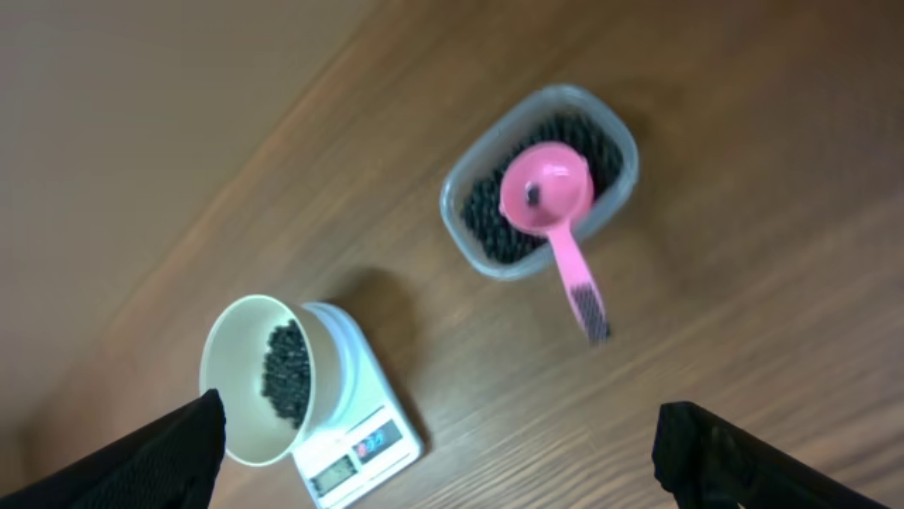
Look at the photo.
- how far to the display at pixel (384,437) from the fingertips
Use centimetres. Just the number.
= 41.3
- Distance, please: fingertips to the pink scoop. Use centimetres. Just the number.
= 31.7
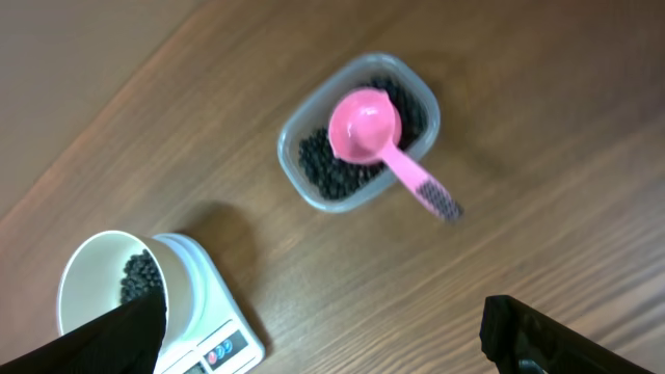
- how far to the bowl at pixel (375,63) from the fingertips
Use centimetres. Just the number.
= 29.1
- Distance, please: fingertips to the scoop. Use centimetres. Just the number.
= 27.6
